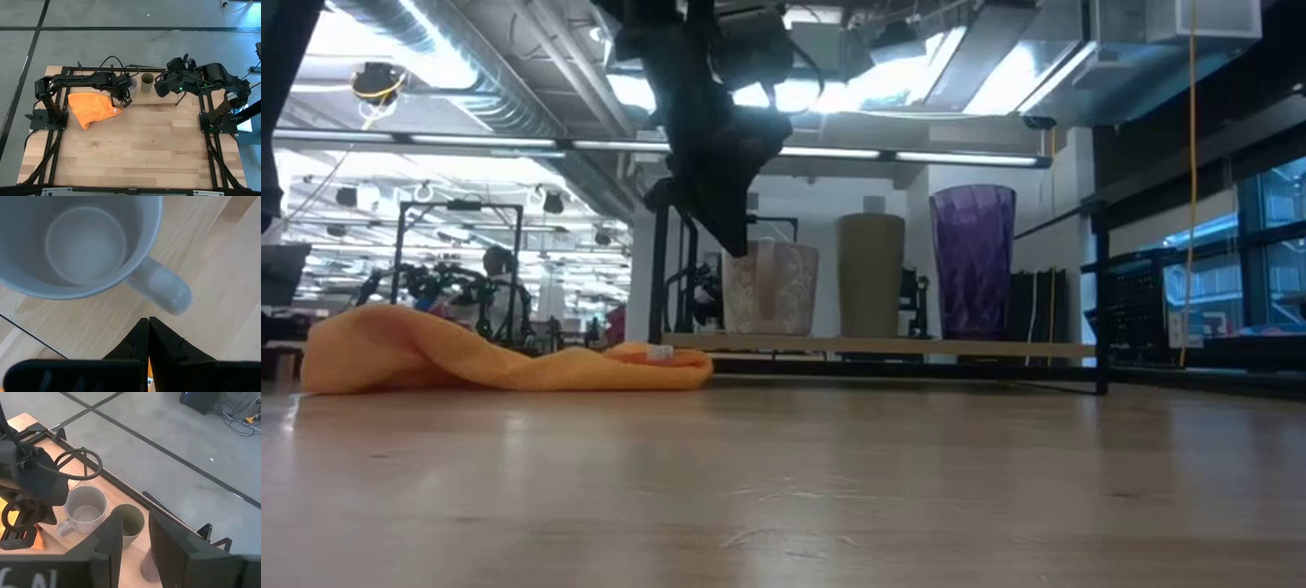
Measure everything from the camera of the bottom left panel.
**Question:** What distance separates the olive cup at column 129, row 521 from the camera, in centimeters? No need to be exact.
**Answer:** Approx. 40 centimeters

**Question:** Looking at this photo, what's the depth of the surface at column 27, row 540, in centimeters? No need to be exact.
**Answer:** Approx. 28 centimeters

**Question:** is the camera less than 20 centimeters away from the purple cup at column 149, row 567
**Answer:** No

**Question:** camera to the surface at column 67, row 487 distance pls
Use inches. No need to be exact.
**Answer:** Approx. 12 inches

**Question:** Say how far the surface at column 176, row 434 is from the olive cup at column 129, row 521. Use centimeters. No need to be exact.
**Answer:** Approx. 226 centimeters

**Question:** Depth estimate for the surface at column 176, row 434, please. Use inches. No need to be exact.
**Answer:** Approx. 95 inches

